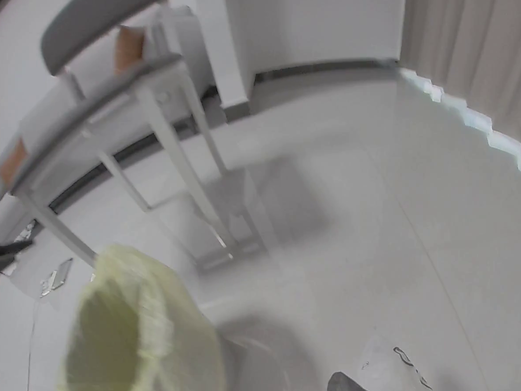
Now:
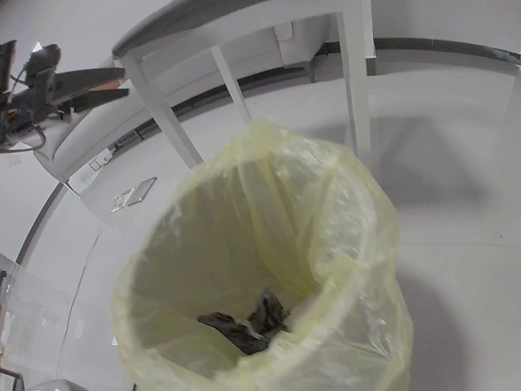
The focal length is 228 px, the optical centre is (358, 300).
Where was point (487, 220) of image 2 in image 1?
[334, 247]
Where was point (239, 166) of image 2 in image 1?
[106, 283]
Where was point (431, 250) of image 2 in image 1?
[283, 289]
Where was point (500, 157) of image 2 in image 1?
[355, 179]
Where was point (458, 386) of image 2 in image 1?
out of view
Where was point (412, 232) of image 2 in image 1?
[268, 277]
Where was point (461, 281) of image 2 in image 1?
[309, 310]
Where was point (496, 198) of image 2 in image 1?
[345, 223]
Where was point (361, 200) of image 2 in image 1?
[156, 306]
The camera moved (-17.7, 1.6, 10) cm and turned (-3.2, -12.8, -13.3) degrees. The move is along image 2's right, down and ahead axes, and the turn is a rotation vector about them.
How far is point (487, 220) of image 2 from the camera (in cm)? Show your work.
In image 1: (334, 247)
Lens distortion: too large to triangulate
Depth by eye ≈ 42.9 cm
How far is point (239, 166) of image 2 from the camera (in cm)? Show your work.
In image 1: (106, 283)
Lens distortion: too large to triangulate
Depth by eye ≈ 19.5 cm
